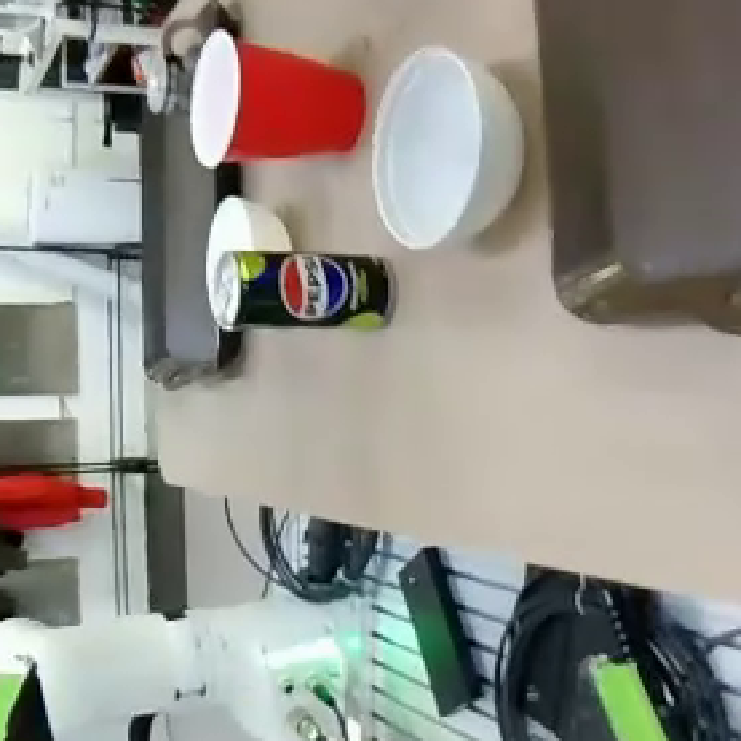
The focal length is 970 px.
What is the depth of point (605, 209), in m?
0.445
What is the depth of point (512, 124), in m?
0.486
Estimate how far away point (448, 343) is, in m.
0.593
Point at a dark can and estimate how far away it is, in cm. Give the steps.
Position in the image: (290, 292)
Endpoints: (218, 290), (391, 290)
Span in pixels = 391 - 218 = 173 px
Real span: about 11.9 cm
Depth = focal length * real span / span in pixels = 970 * 11.9 / 173 = 66.7 cm
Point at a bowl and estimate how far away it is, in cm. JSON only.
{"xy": [450, 132], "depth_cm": 54.2}
